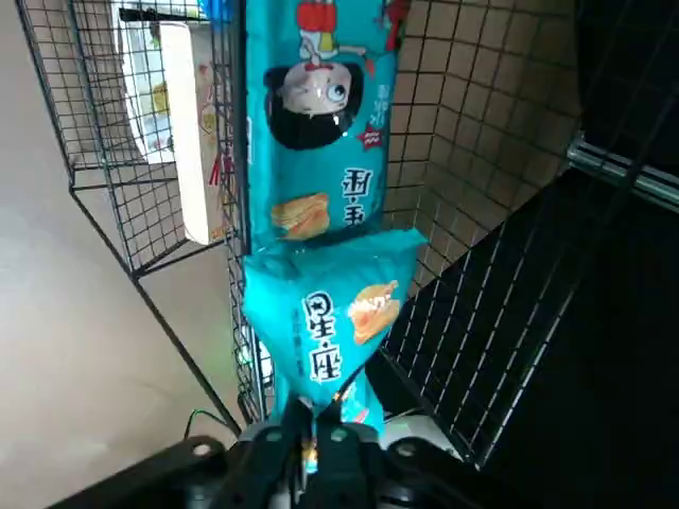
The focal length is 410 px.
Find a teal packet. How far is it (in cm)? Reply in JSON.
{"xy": [321, 57], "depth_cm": 12.5}
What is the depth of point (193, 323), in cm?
62.3
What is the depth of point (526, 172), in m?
0.789
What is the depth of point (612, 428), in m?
0.608
